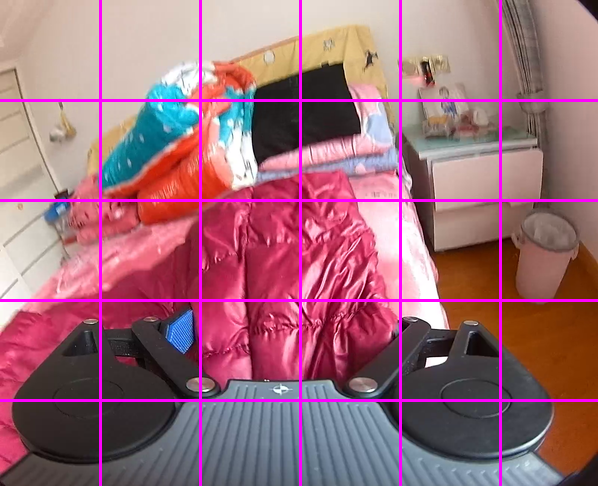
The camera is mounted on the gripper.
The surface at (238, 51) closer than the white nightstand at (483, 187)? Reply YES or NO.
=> NO
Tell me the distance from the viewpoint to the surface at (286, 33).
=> 102 centimeters
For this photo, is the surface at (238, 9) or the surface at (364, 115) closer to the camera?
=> the surface at (364, 115)
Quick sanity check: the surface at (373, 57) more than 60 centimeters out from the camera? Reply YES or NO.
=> YES
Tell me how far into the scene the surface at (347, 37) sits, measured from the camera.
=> 95 centimeters
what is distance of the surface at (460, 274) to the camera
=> 96 centimeters
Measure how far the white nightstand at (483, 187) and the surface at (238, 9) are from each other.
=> 135 centimeters
